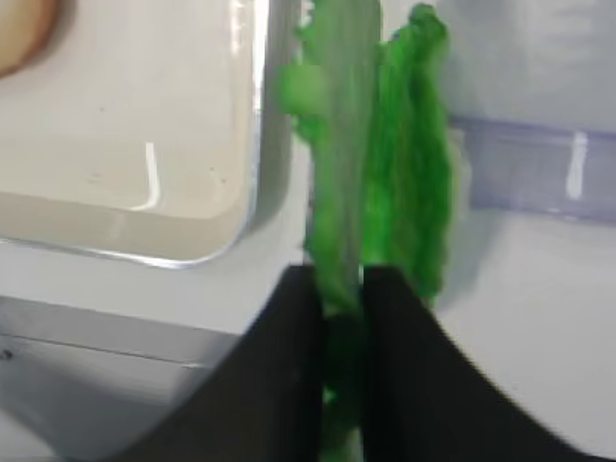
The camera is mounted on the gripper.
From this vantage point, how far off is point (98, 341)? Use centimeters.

Looks like 60.9 centimeters.

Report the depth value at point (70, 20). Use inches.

I'd say 11.0 inches.

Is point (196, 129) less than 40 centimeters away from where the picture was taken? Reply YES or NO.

YES.

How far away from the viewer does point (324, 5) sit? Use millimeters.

Around 121 millimeters.

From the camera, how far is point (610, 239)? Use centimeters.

Point (610, 239) sits about 27.4 centimeters away.

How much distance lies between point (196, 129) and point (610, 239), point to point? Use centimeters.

My estimate is 16.1 centimeters.

